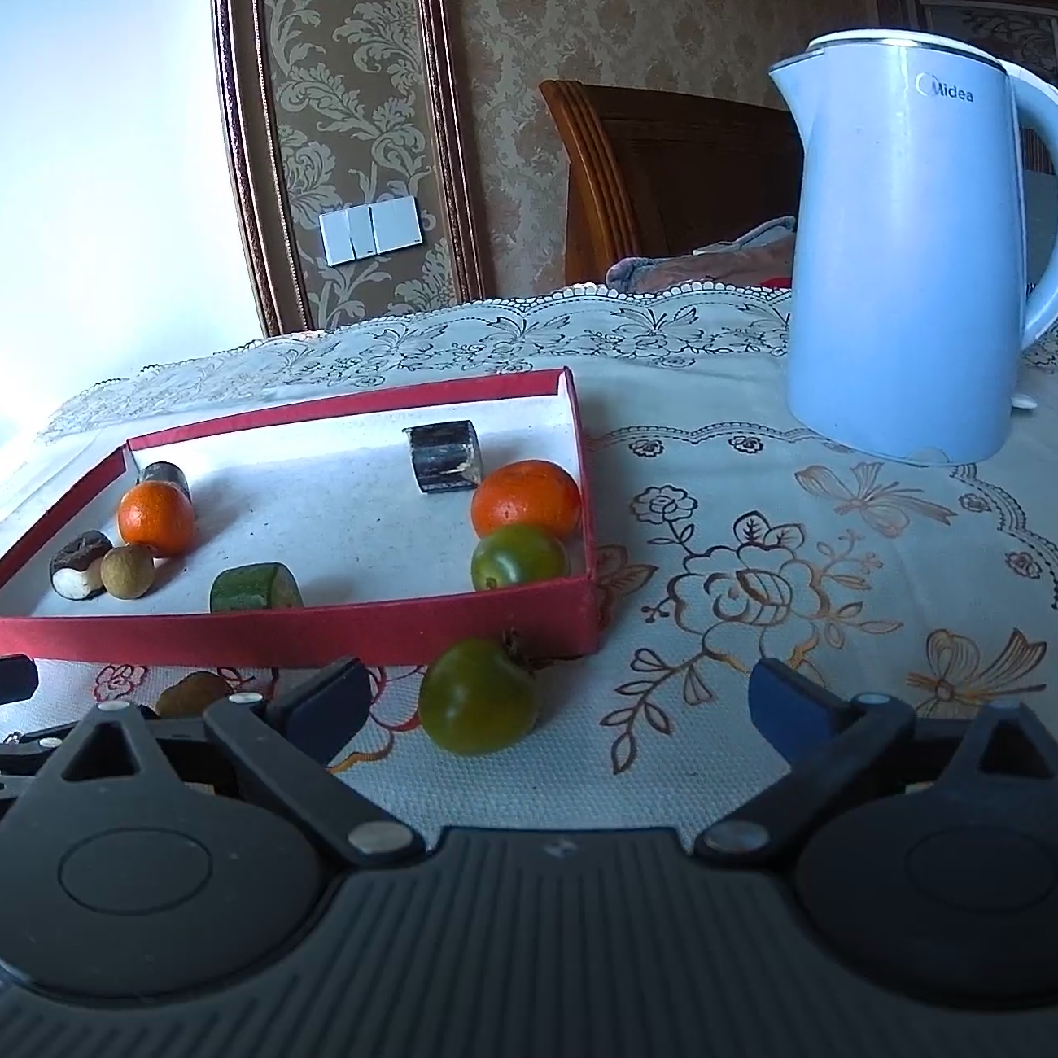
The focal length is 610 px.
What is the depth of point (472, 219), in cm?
101.8
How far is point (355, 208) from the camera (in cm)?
86.6
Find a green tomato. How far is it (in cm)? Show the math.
Pixel: (475, 699)
Endpoints: (437, 660), (514, 743)
Span in pixels = sqrt((514 - 437)**2 + (743 - 660)**2) = 113 px
Actual span ~ 3.2 cm
Distance from the camera = focal length * actual span / span in pixels = 610 * 3.2 / 113 = 17.3 cm
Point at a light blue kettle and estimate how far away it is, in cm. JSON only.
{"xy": [913, 317], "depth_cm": 25.6}
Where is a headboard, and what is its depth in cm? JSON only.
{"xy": [669, 174], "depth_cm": 117.9}
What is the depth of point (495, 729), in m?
0.159
